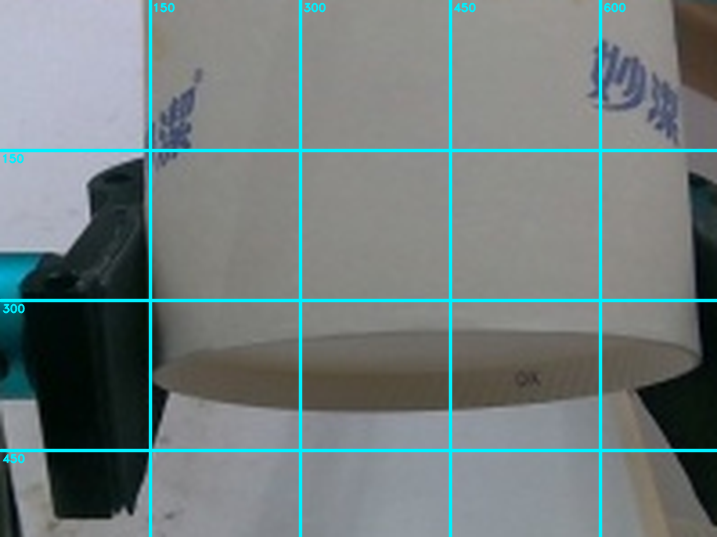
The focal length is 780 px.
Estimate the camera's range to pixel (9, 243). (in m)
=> 0.313 meters
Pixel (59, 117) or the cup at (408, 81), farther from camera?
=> pixel (59, 117)
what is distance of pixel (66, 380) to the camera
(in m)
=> 0.065 meters
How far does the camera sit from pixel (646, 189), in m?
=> 0.063 meters
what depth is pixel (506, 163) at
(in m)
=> 0.057 meters
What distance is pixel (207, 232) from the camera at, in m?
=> 0.061 meters
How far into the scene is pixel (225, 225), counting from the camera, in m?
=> 0.060 meters
